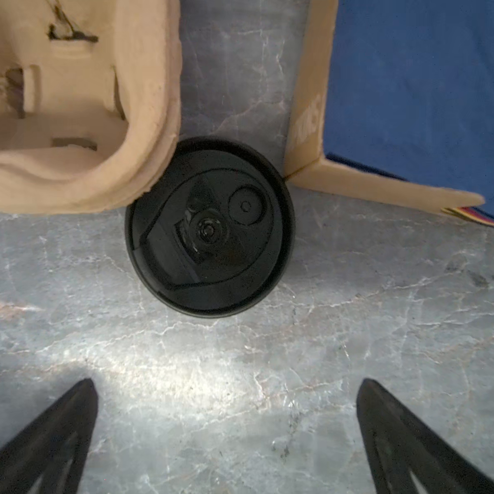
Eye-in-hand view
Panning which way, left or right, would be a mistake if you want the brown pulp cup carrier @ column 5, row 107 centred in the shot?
Right.

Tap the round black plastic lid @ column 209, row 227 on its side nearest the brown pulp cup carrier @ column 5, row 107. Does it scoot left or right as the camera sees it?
Right.

